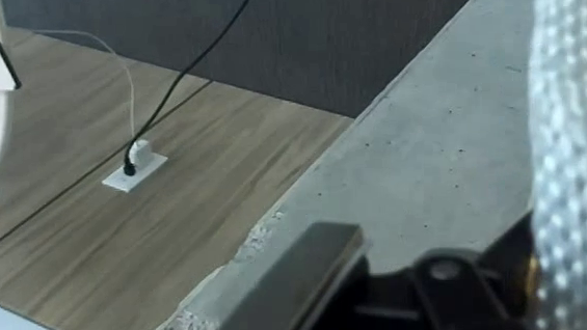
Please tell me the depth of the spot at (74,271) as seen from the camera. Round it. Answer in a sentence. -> From the viewpoint of this photo, the spot at (74,271) is 73 inches away.
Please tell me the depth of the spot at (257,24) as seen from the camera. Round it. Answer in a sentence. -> From the viewpoint of this photo, the spot at (257,24) is 83 inches away.
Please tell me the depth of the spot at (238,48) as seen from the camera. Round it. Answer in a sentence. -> From the viewpoint of this photo, the spot at (238,48) is 87 inches away.
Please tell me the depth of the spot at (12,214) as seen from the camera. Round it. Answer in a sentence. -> From the viewpoint of this photo, the spot at (12,214) is 82 inches away.
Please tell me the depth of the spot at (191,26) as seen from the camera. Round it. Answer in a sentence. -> From the viewpoint of this photo, the spot at (191,26) is 89 inches away.
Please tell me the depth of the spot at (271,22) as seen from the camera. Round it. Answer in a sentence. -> From the viewpoint of this photo, the spot at (271,22) is 82 inches away.
